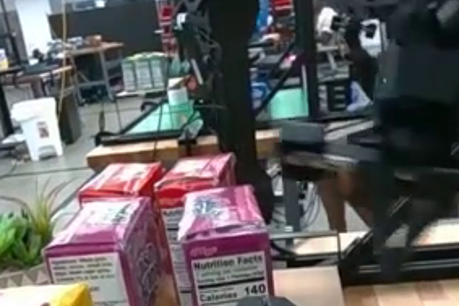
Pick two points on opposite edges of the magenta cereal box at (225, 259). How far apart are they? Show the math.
Real span: about 4.0 cm
Edge pixels: (188, 268), (267, 251)
Span in the image = sqrt((267 - 188)^2 + (268 - 251)^2) = 81 px
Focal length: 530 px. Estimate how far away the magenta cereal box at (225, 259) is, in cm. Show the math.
Depth = focal length * real span / span in the image = 530 * 4.0 / 81 = 26.2 cm
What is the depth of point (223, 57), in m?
0.604
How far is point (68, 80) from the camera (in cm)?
537.7
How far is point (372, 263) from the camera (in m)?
0.744
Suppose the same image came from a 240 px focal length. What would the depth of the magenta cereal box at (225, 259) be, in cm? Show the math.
Depth = focal length * real span / span in the image = 240 * 4.0 / 81 = 11.9 cm
